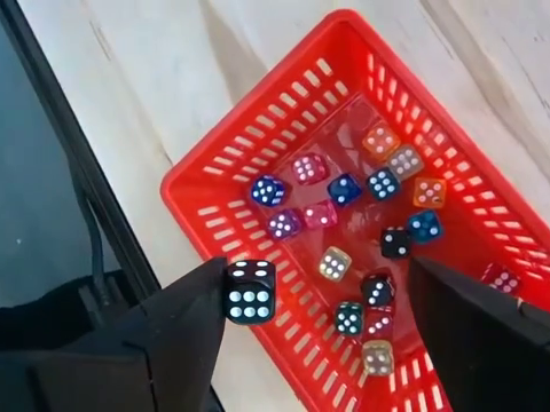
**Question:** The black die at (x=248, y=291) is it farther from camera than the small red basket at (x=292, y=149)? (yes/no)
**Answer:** no

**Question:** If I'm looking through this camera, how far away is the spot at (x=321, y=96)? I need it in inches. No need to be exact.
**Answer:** 7 inches

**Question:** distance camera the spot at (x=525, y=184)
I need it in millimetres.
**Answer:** 170 millimetres

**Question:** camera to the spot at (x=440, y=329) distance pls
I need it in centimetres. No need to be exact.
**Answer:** 9 centimetres

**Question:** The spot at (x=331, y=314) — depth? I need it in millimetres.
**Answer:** 201 millimetres

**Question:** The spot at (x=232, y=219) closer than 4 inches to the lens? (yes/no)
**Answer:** no

